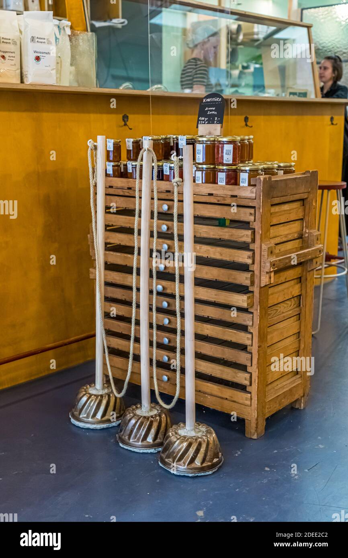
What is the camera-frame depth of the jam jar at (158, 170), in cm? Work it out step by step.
Edge pixels: (158, 162), (157, 180)
Physical span across the line of sight ~ 9.0 cm
Span in the image = sqrt((158 - 157)**2 + (180 - 162)**2) = 18 px
Focal length ~ 600 px
Distance = focal length * physical span / span in the image = 600 * 9.0 / 18 = 300.0 cm
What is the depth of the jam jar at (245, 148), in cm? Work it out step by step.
Edge pixels: (244, 136), (244, 162)
Physical span across the line of sight ~ 12.7 cm
Span in the image = 162 - 136 = 26 px
Distance = focal length * physical span / span in the image = 600 * 12.7 / 26 = 293.1 cm
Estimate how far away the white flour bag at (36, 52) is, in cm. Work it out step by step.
Edge pixels: (37, 11), (39, 84)
Physical span across the line of sight ~ 39.0 cm
Span in the image = sqrt((39 - 37)**2 + (84 - 11)**2) = 73 px
Distance = focal length * physical span / span in the image = 600 * 39.0 / 73 = 320.5 cm
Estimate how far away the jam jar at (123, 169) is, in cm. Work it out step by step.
Edge pixels: (124, 161), (124, 178)
Physical span across the line of sight ~ 8.9 cm
Span in the image = 178 - 161 = 17 px
Distance = focal length * physical span / span in the image = 600 * 8.9 / 17 = 314.1 cm
